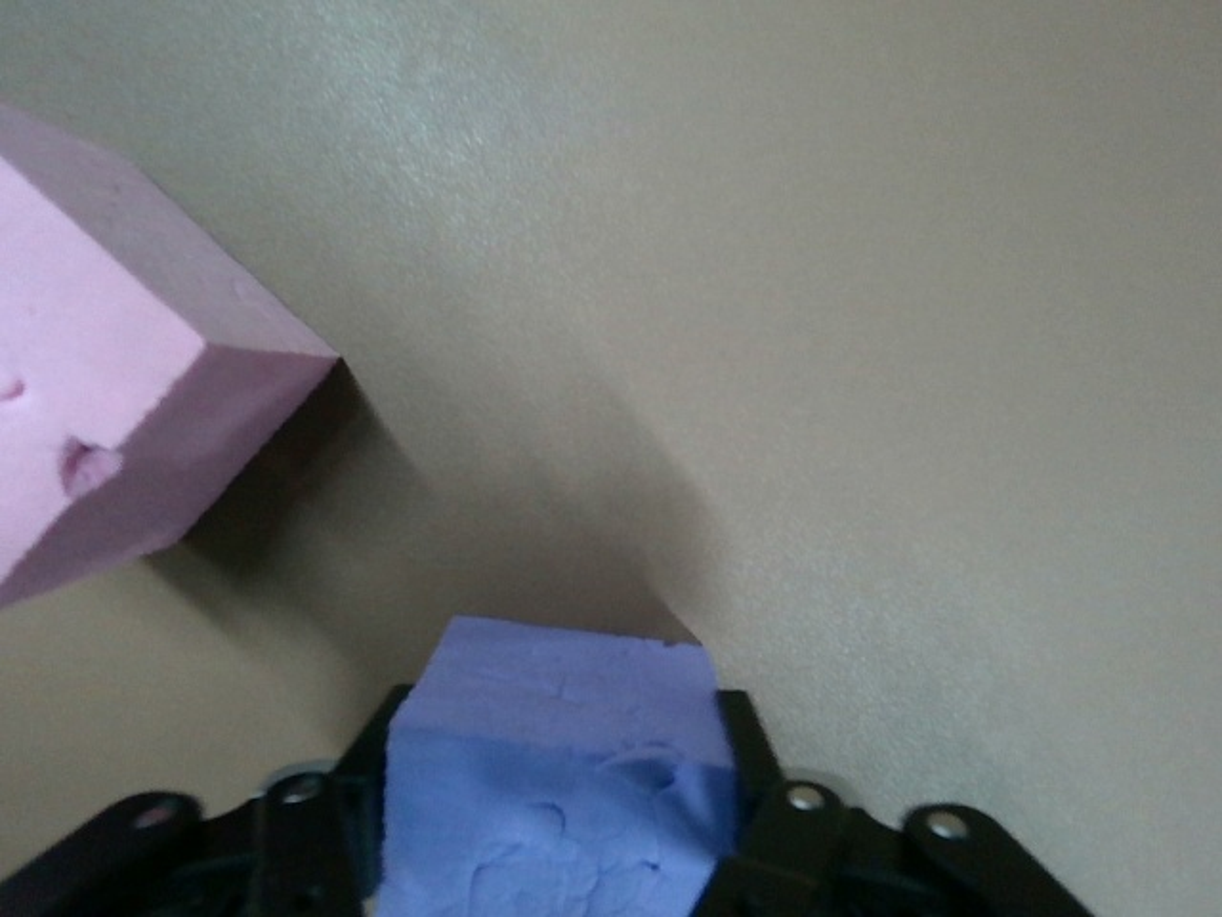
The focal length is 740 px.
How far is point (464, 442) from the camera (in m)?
0.174
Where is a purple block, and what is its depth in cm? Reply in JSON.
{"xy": [562, 768], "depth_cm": 12.3}
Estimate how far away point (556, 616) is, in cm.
18.0
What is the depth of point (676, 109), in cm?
16.7
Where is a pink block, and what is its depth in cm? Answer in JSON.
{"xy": [149, 362], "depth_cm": 11.2}
